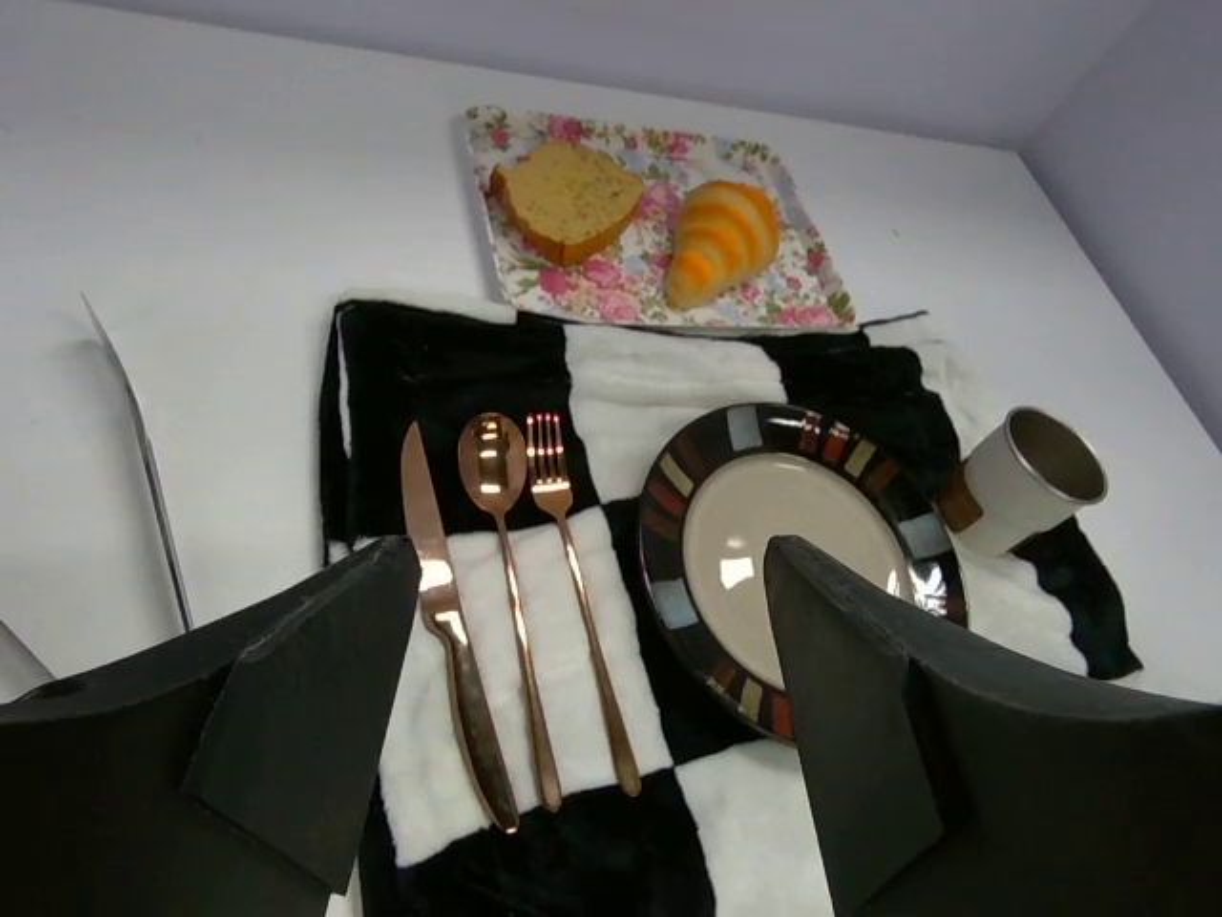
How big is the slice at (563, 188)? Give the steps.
Physical size ≈ 8.9 cm
Edges: (529, 154), (615, 240)
Size in the image = sqrt((615 - 529)^2 + (240 - 154)^2) = 122 px
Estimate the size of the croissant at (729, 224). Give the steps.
Physical size ≈ 9.1 cm
Edges: (714, 297), (739, 183)
Size in the image = sqrt((739 - 714)^2 + (297 - 183)^2) = 117 px
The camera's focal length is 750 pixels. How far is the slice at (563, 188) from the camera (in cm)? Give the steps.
Depth = focal length * physical size / size in the image = 750 * 8.9 / 122 = 54.7 cm
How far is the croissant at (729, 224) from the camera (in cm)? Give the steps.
Depth = focal length * physical size / size in the image = 750 * 9.1 / 117 = 58.3 cm
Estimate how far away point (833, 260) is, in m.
0.646
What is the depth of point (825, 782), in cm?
11.0
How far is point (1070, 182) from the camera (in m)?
0.839
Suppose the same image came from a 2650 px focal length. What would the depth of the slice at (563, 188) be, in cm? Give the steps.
Depth = focal length * physical size / size in the image = 2650 * 8.9 / 122 = 193.3 cm
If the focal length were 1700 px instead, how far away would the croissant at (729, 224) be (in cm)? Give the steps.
Depth = focal length * physical size / size in the image = 1700 * 9.1 / 117 = 132.2 cm
